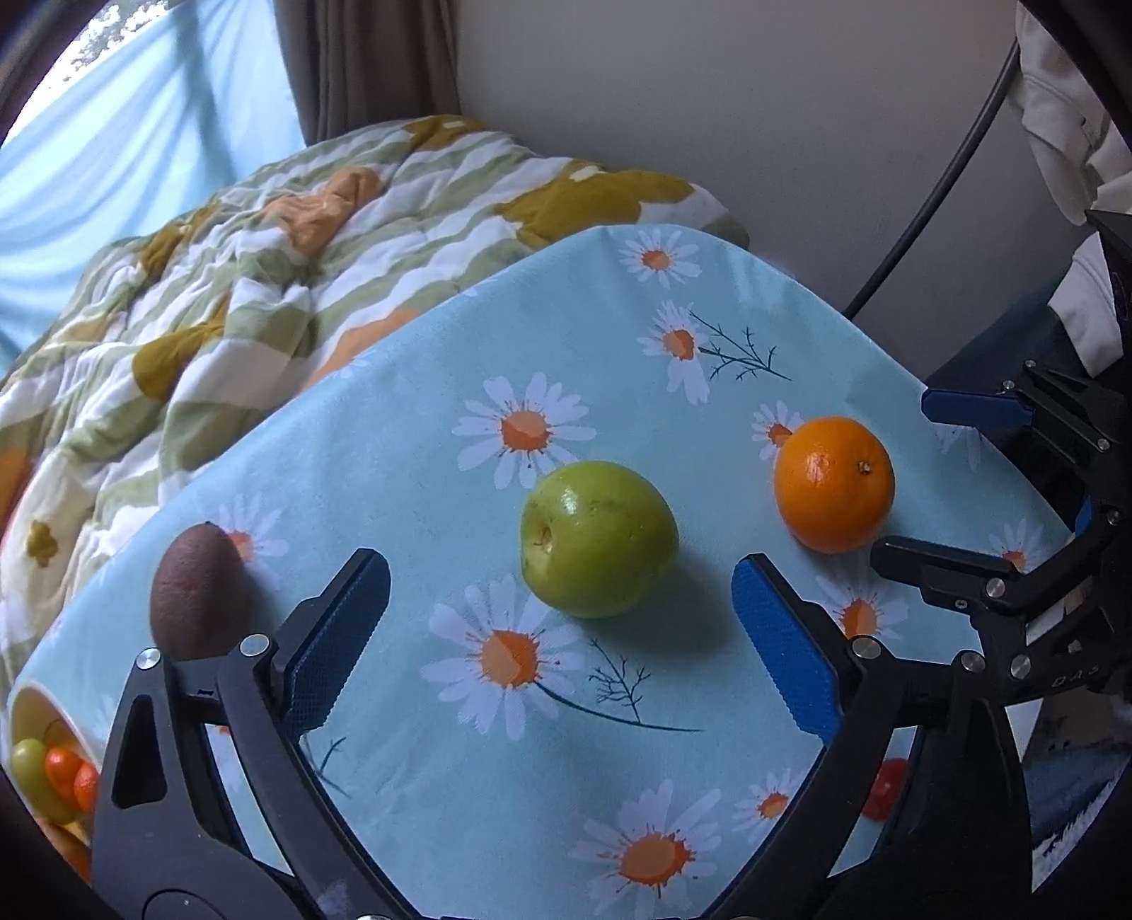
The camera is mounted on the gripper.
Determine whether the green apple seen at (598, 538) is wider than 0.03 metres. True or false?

true

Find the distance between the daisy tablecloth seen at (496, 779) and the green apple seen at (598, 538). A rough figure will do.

10 centimetres

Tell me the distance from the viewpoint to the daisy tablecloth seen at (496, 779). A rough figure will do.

12 centimetres

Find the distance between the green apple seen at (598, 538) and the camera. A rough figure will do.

13 centimetres

